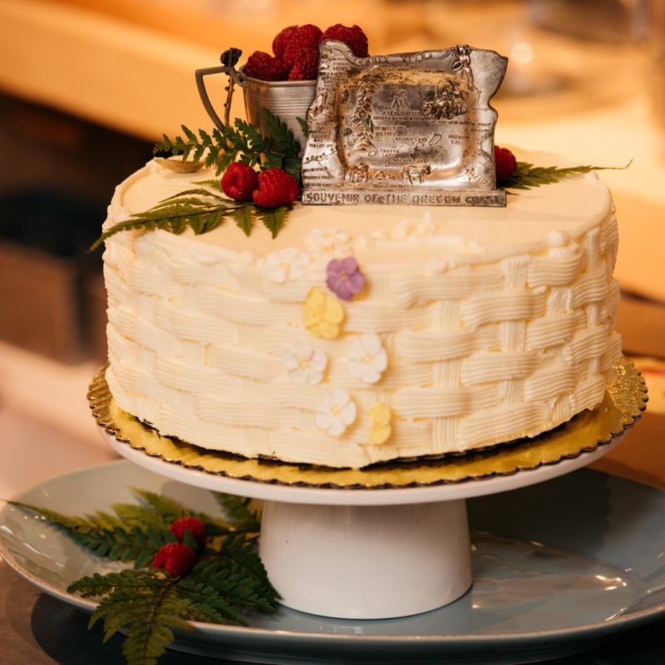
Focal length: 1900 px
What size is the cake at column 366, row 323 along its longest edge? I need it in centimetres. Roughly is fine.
The real-world length of the cake at column 366, row 323 comes to approximately 24 cm.
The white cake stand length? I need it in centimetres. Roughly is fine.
The real-world length of the white cake stand comes to approximately 25 cm.
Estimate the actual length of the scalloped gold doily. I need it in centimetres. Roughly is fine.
The true length of the scalloped gold doily, not its pixel size, is 26 cm.
